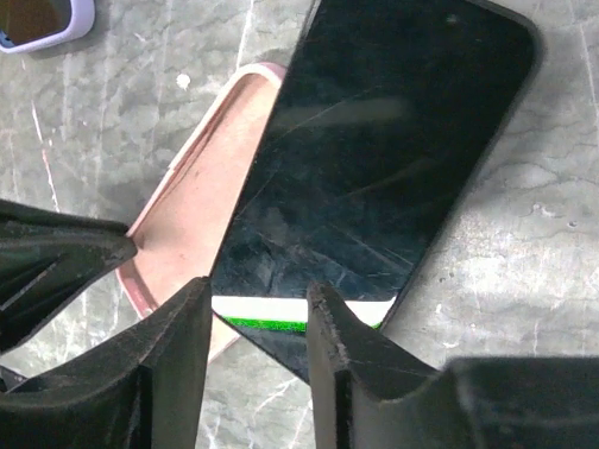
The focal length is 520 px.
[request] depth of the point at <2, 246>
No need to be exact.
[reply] 8 in
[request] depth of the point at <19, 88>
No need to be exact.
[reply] 11 in
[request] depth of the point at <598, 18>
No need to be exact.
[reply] 6 in
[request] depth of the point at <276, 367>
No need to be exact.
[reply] 10 in
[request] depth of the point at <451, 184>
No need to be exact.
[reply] 7 in
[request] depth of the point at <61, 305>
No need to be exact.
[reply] 10 in
